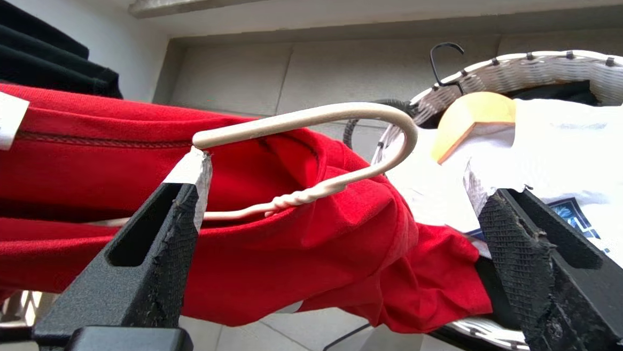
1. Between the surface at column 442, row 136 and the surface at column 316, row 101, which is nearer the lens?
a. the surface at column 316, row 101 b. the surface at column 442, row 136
b
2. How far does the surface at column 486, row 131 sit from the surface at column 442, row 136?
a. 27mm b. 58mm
b
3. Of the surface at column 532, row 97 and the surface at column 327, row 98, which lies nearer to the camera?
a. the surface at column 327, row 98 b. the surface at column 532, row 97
b
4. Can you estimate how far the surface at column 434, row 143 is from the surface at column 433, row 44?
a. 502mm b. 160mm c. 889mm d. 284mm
a
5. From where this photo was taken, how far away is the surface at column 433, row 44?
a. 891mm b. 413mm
a
